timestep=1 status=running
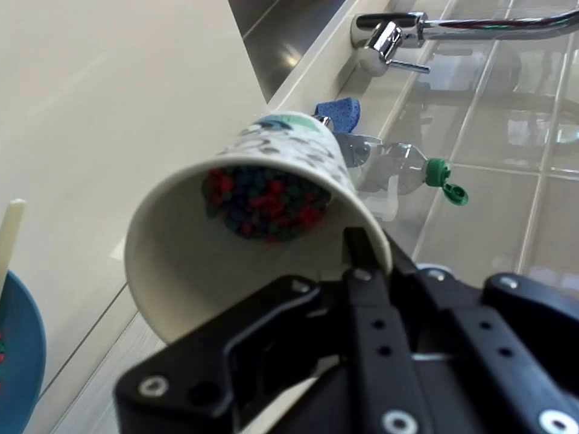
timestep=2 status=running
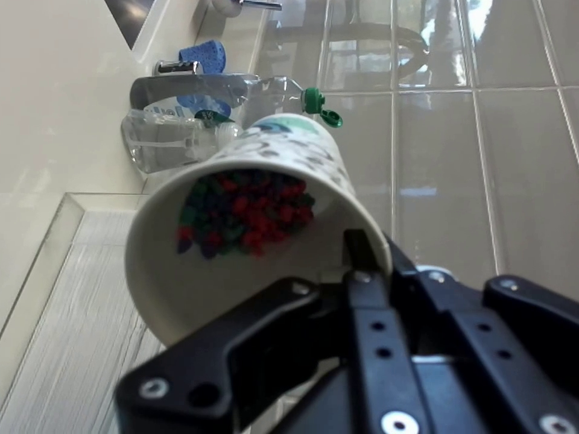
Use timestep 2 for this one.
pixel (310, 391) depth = 90 mm.
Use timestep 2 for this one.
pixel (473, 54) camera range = 589 mm.
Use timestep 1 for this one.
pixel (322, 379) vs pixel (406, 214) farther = Pixel (406, 214).
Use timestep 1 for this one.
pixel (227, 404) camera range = 88 mm.
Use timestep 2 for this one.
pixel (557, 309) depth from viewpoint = 115 mm.
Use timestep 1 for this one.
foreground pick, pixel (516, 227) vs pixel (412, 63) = Pixel (516, 227).
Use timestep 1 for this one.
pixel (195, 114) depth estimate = 437 mm.
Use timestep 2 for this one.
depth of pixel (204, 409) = 87 mm.
